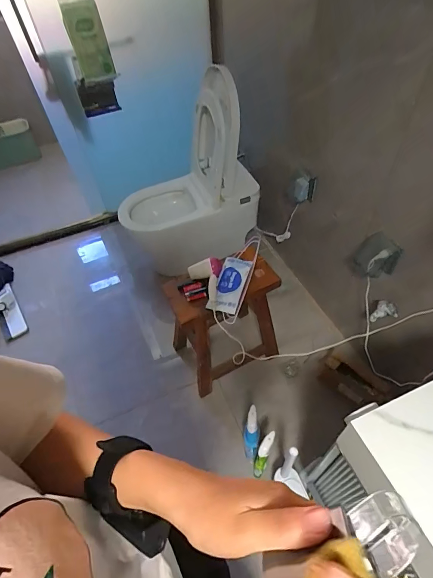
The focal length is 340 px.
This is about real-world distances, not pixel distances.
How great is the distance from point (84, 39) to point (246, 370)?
1.672 m

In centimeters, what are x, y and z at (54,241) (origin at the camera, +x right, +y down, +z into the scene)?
(-105.0, -30.8, 221.2)

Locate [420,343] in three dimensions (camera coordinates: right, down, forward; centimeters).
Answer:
(74.5, 20.0, 124.7)

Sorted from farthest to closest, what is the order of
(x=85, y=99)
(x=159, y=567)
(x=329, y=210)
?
(x=85, y=99), (x=329, y=210), (x=159, y=567)

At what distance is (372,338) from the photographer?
135.2cm

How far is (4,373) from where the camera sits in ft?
0.938

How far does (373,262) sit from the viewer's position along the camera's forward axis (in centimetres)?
117.9

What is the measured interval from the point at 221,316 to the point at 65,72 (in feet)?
4.534

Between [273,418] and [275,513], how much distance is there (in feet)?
4.494

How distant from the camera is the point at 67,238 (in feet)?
7.307

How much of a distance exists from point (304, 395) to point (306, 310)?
1.338ft

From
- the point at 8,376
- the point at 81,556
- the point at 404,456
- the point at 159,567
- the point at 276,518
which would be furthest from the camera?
the point at 404,456

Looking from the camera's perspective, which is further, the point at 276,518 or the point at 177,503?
the point at 177,503

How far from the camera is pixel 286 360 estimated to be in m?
1.554

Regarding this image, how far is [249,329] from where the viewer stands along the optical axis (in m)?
1.732

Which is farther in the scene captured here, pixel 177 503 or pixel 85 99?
pixel 85 99

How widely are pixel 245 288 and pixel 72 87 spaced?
4.628 feet

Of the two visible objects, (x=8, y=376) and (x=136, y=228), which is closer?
(x=8, y=376)

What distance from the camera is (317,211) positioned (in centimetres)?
162.3

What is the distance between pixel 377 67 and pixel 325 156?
1.161 feet

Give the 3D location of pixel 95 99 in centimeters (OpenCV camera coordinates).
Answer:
(-67.7, -105.7, 190.7)

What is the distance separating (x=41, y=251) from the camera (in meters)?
2.190

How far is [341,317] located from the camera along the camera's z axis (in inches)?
61.86
